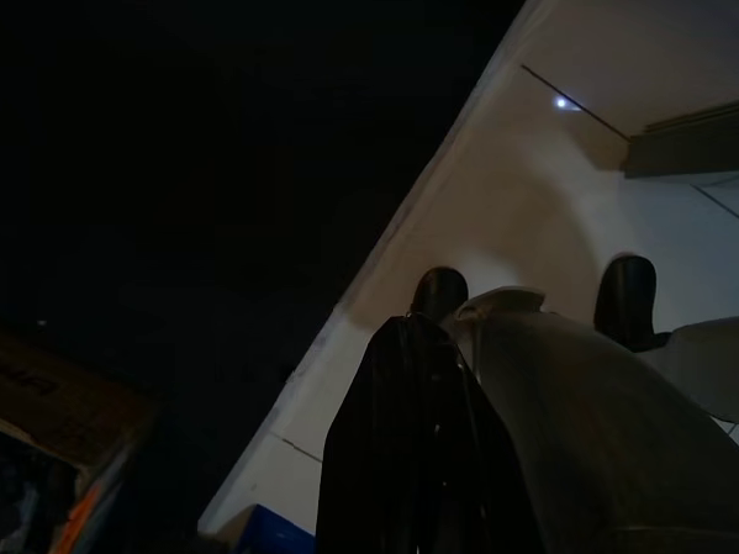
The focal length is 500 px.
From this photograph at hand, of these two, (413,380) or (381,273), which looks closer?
(413,380)

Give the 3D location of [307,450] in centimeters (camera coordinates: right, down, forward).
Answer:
(-8.4, 23.9, 69.2)

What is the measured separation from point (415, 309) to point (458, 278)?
6.8 centimetres

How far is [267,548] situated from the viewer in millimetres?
695

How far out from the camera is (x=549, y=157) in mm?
650

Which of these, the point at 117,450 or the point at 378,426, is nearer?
the point at 378,426

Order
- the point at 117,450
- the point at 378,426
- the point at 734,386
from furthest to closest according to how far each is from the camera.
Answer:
the point at 117,450, the point at 734,386, the point at 378,426

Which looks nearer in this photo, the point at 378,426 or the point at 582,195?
the point at 378,426

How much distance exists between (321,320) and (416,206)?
19.3cm

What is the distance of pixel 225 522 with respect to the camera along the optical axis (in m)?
0.702

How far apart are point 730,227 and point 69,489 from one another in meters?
0.841

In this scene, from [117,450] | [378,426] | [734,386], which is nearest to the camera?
[378,426]

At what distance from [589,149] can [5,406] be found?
73.5 centimetres

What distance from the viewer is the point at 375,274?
65.9cm

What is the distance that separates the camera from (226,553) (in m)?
0.689

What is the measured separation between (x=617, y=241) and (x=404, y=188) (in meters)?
0.291

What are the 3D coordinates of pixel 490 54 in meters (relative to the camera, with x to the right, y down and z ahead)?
(0.154, -0.283, 0.642)

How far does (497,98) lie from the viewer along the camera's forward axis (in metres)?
0.643

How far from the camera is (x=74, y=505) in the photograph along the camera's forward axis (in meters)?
0.500

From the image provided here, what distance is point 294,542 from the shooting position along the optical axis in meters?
0.705

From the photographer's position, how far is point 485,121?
644 millimetres

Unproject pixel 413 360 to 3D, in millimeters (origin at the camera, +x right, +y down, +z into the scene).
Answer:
(7, 14, 84)

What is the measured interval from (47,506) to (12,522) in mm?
43
